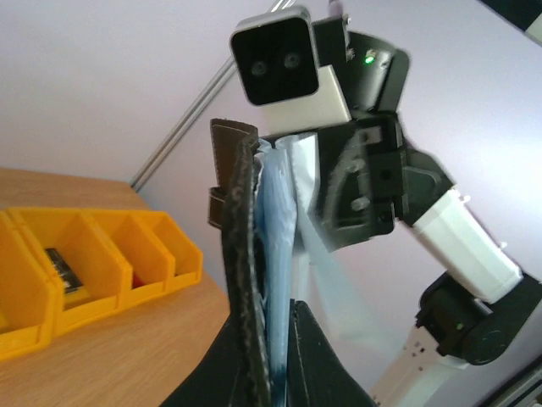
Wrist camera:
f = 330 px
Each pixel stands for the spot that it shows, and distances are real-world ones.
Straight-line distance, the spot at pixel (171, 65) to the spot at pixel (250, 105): 226mm.
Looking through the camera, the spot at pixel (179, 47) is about 737mm away.
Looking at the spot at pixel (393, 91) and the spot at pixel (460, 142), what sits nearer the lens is the spot at pixel (393, 91).
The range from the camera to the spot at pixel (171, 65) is 760mm.
